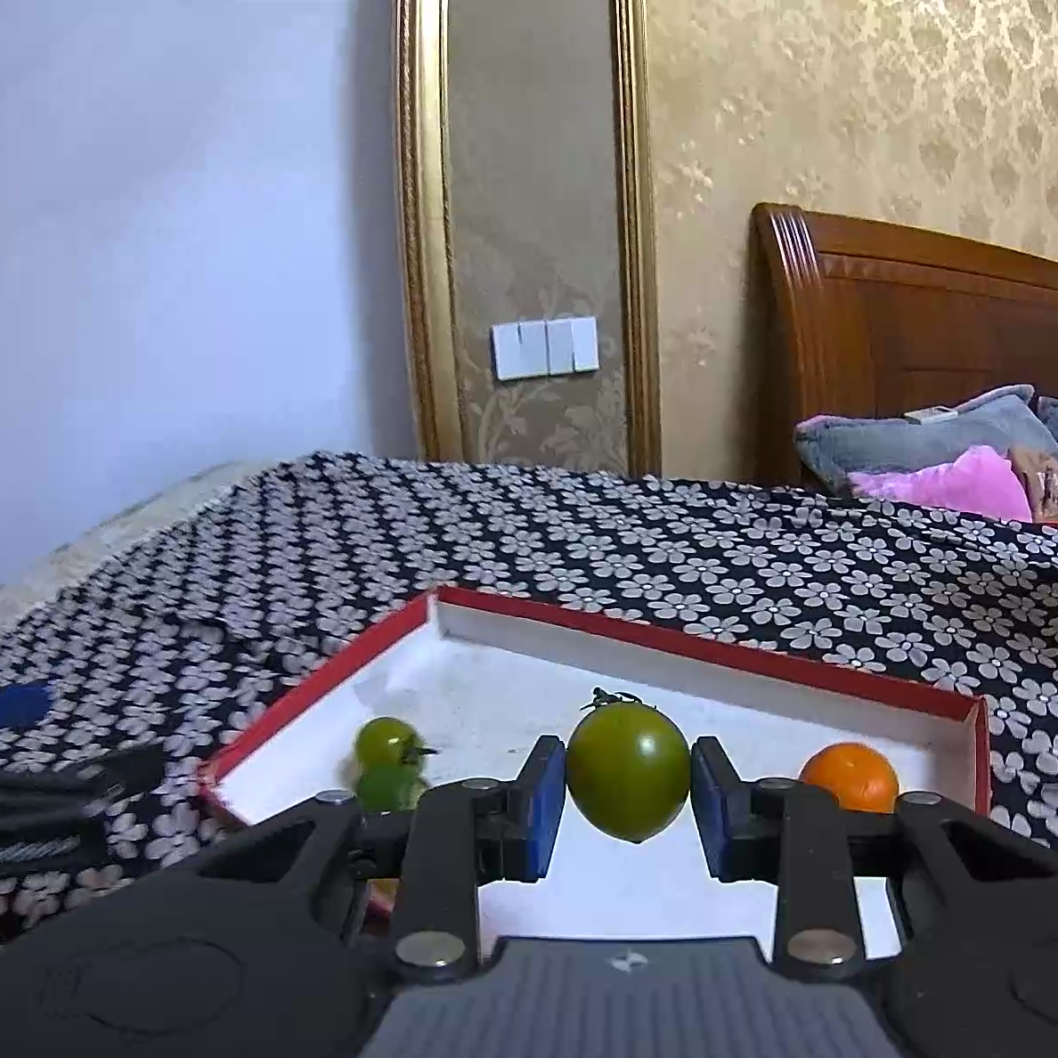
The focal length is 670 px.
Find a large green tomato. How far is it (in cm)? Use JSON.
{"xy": [625, 765], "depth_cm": 12.5}
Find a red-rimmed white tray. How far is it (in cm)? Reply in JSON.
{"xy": [487, 673], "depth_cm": 36.7}
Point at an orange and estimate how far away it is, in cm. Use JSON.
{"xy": [863, 781], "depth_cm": 24.2}
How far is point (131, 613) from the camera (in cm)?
45.3
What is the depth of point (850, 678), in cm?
30.3
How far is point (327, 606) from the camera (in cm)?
45.1
